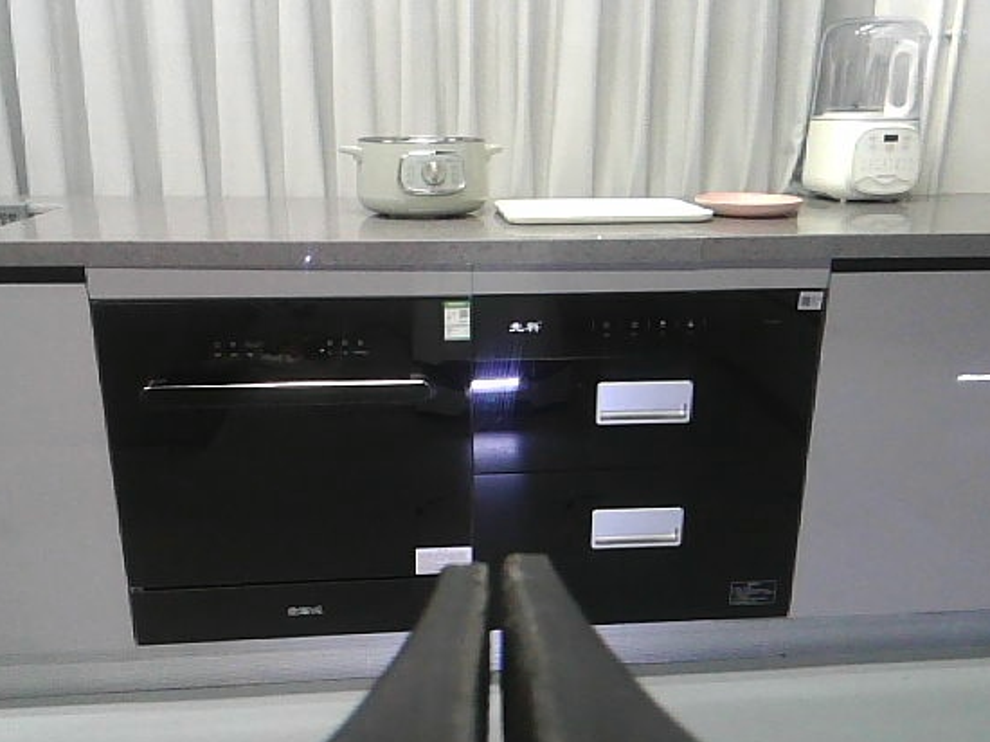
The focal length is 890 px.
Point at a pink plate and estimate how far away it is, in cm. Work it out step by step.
Position in the image: (747, 202)
Endpoints: (700, 204), (799, 207)
Size in the image = √((799 - 700)² + (207 - 204)²) = 99 px
True size ≈ 17.7 cm
Depth = focal length · true size / size in the image = 890 · 17.7 / 99 = 159.1 cm
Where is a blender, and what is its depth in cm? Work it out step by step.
Position in the image: (868, 108)
Endpoints: (813, 105), (918, 112)
Size in the image = √((918 - 813)² + (112 - 105)²) = 105 px
True size ≈ 21.6 cm
Depth = focal length · true size / size in the image = 890 · 21.6 / 105 = 183.1 cm
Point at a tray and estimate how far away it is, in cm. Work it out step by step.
Position in the image: (603, 211)
Endpoints: (497, 211), (711, 211)
Size in the image = 711 - 497 = 214 px
True size ≈ 39.1 cm
Depth = focal length · true size / size in the image = 890 · 39.1 / 214 = 162.6 cm
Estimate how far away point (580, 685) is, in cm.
8.4
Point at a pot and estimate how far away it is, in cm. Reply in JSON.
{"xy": [422, 175], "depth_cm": 156.6}
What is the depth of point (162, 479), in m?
1.48
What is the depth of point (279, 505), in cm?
152.1
